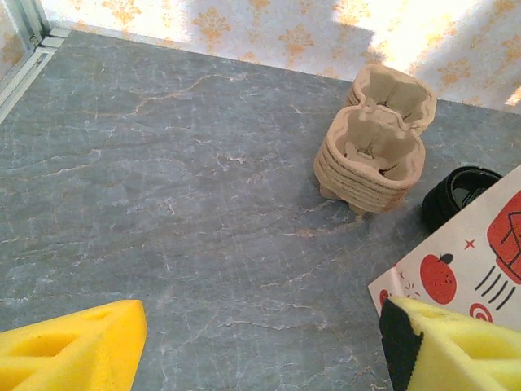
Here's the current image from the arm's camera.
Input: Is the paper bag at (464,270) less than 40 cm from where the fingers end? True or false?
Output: true
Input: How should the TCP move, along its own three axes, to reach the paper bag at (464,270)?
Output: right 13.7 cm, down 6.6 cm, forward 10.4 cm
